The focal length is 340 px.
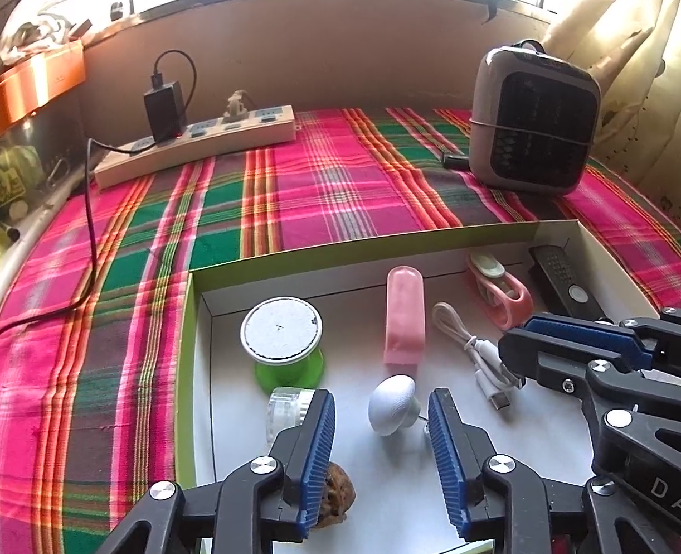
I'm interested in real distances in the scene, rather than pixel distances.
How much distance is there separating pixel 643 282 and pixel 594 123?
144 millimetres

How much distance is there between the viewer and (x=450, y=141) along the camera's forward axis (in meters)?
0.370

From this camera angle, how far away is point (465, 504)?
0.206 feet

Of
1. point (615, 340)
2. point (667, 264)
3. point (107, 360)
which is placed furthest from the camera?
point (667, 264)

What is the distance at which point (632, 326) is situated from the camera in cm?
9.7

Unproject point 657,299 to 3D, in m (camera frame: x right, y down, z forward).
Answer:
(0.245, 0.010, 0.182)

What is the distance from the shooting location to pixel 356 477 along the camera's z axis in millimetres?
120

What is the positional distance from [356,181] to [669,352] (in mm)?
258

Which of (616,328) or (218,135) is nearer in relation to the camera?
(616,328)

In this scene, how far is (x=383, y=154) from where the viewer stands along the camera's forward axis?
0.336 m

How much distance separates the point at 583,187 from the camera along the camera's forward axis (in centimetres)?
30.9

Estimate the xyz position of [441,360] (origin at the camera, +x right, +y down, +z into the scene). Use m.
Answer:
(0.049, 0.040, 0.159)

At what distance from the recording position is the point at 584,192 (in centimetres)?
29.9

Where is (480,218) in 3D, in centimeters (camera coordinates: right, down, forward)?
(10.7, -4.7, 24.7)

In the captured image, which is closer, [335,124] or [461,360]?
[461,360]

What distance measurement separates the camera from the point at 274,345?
0.428 ft

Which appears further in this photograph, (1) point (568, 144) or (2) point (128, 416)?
(1) point (568, 144)

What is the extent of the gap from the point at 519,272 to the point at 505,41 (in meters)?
0.492

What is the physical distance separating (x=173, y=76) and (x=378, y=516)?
60.0 centimetres

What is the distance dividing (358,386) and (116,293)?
0.179 meters

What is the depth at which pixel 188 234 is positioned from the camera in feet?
0.806

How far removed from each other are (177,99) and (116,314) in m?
0.272

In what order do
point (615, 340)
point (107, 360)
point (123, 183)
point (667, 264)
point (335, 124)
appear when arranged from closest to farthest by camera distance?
point (615, 340), point (107, 360), point (667, 264), point (123, 183), point (335, 124)
